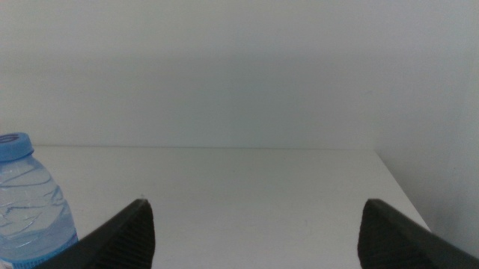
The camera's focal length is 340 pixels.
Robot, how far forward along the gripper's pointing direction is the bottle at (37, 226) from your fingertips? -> 13.1 cm
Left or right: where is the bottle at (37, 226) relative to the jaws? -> left
